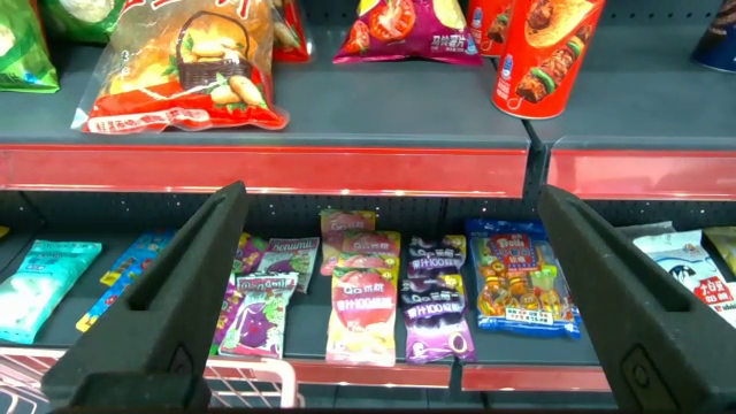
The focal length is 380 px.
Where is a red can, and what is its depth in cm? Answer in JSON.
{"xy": [541, 63], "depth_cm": 30.4}
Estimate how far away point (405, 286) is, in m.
0.68
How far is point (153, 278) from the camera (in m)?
0.09
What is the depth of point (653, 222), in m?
0.77
